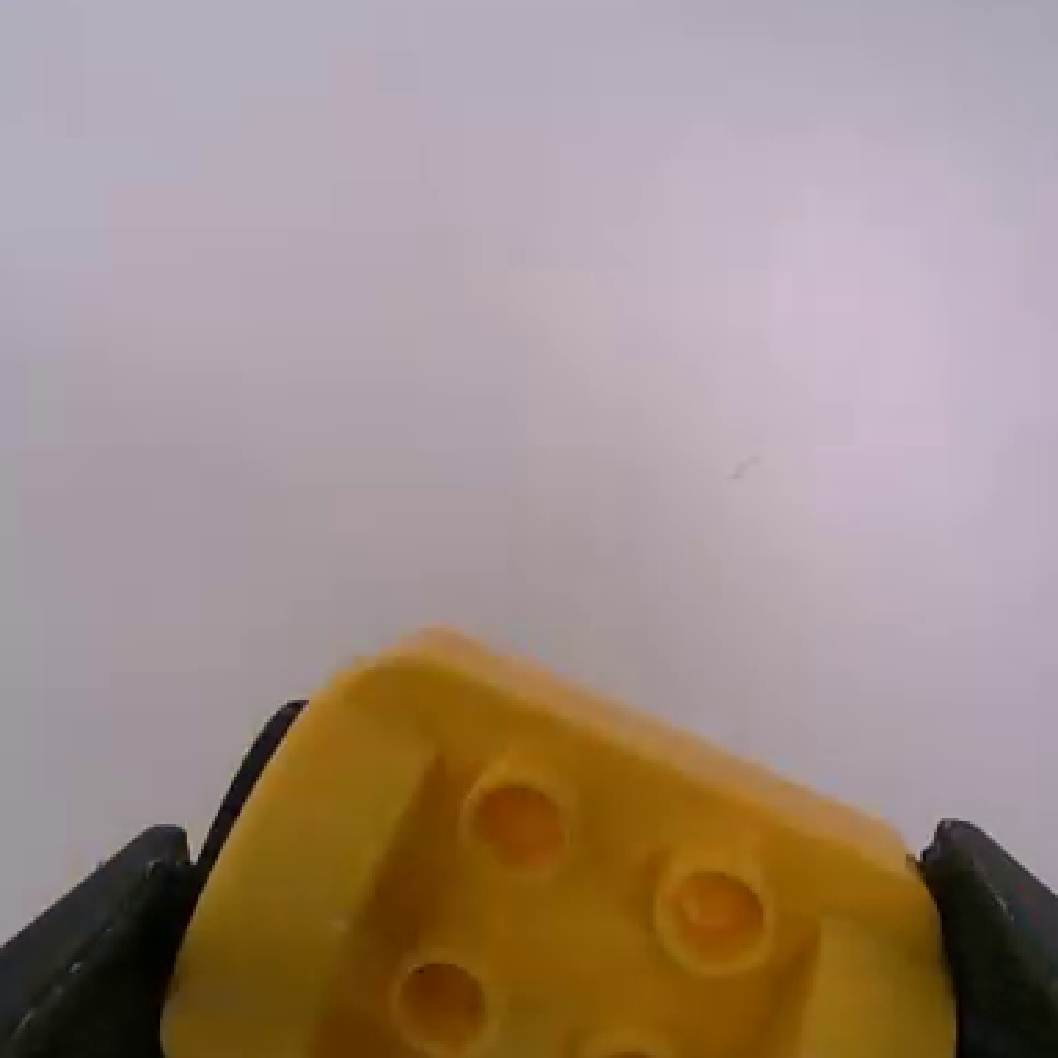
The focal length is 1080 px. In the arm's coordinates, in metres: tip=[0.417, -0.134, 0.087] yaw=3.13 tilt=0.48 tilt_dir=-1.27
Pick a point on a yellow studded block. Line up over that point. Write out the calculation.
Yellow studded block: pixel (563, 929)
Where the gripper would land: (536, 891)
Gap right in the image ≈ 0.004 m
Gap up in the image ≈ 0.001 m
Image right, in the arm's axes = (cos(yaw), sin(yaw)) = (cos(3.13), sin(3.13)) = (-1.000, 0.012)
Image up, in the arm's axes = (-sin(yaw), cos(yaw)) = (-0.012, -1.000)
Move = gap right * image right + gap up * image up = 0.004 * (-1.000, 0.012) + 0.001 * (-0.012, -1.000) = (-0.004, -0.001) m
Goal = tip + move = (0.417, -0.134) + (-0.004, -0.001) = (0.413, -0.135) m
Distance to move = sqrt((-0.004)^2 + (-0.001)^2) = 0.004 m
Already lined up (within 0.02 m)? 0.004 < 0.02, so yes
